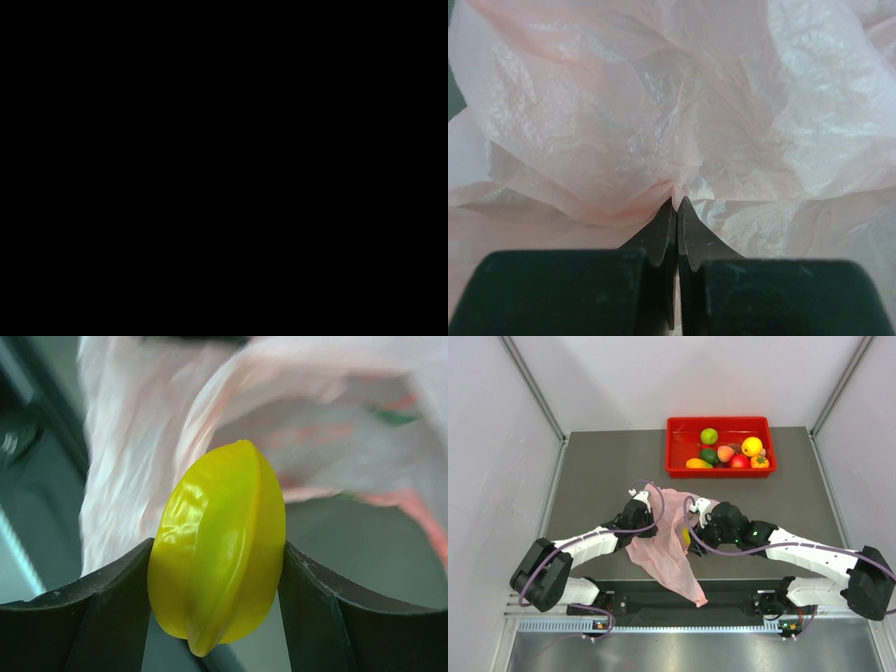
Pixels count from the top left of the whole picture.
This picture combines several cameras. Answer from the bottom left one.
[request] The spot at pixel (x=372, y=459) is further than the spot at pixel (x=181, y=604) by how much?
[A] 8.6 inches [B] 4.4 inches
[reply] B
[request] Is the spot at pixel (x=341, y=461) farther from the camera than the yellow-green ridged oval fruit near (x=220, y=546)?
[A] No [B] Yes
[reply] B
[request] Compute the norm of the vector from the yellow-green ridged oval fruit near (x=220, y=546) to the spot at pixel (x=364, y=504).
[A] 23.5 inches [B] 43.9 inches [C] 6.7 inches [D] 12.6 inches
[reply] C
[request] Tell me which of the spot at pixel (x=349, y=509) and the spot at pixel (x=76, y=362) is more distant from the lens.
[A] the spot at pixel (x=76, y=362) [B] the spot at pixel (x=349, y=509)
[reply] A
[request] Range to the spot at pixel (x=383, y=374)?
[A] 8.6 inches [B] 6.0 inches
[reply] A
